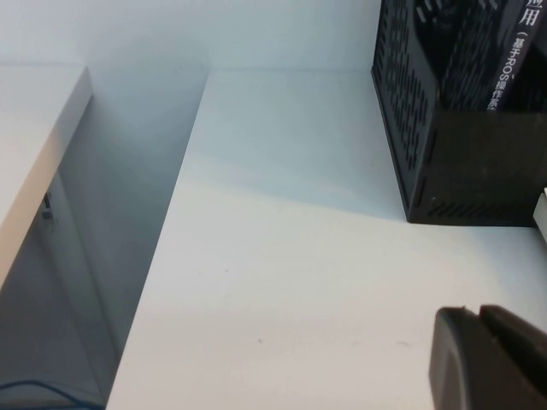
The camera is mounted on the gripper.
> So how far is the surface at <132, 185> from the surface at <210, 42> (cm)?
My estimate is 22.5 centimetres.
> Which is nearer to us in this shot, the surface at <494, 30> or the surface at <218, 149>?
It looks like the surface at <494, 30> is nearer.
> Which is nearer to the camera, would you say: the surface at <395, 78> or the surface at <504, 335>?
The surface at <504, 335> sits closer.
> Give me the range from the camera to the surface at <516, 65>. (Unit: cm)
31.1 centimetres.
> Tell me the distance from the camera to the surface at <210, 42>. (Unit: cm)
Close to 55.3 centimetres.
> The surface at <516, 65> to the surface at <494, 30>, how far (cm)?
My estimate is 3.4 centimetres.
